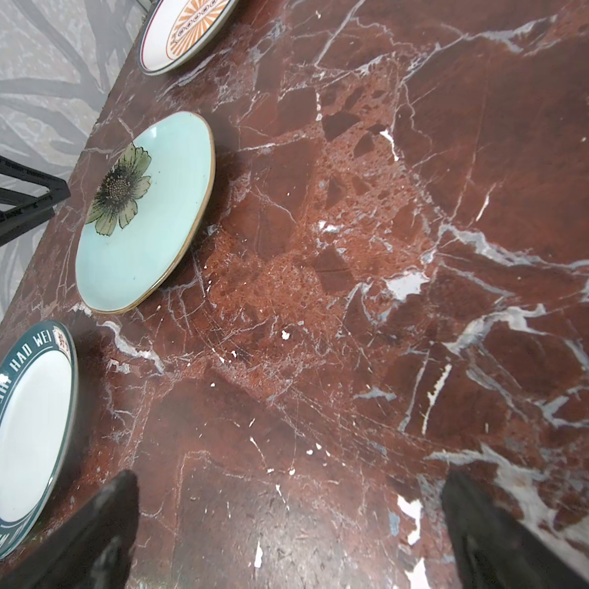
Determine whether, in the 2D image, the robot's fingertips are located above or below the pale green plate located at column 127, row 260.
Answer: Below.
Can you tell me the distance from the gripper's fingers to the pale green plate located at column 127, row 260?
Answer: About 29.3 cm.
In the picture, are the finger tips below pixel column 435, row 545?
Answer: No.
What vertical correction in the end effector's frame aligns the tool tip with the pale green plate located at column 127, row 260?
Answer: 2.8 cm down.
